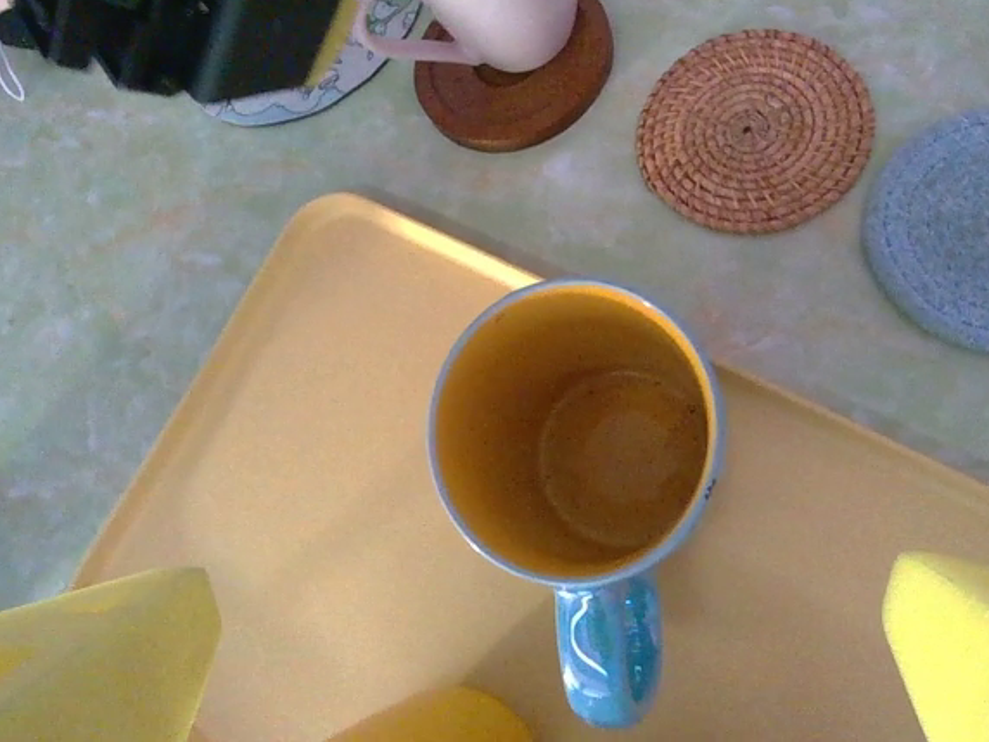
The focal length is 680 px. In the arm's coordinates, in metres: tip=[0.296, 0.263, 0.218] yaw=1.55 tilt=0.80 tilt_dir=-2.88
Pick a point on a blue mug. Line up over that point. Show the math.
Blue mug: pixel (576, 431)
Where the gripper would land: (642, 574)
Offset right in the picture ~ -0.040 m
Offset up in the picture ~ 0.057 m
Picture right, in the arm's axes = (cos(yaw), sin(yaw)) = (cos(1.55), sin(1.55)) = (0.021, 1.000)
Picture up, in the arm's axes = (-sin(yaw), cos(yaw)) = (-1.000, 0.021)
Move = offset right * picture right + offset up * picture up = -0.040 * (0.021, 1.000) + 0.057 * (-1.000, 0.021) = (-0.058, -0.039) m
Goal = tip + move = (0.296, 0.263) + (-0.058, -0.039) = (0.238, 0.224) m
Distance to move = sqrt((-0.058)**2 + (-0.039)**2) = 0.070 m
Lined up to begin with (within 0.02 m)? 0.070 >= 0.02, so no
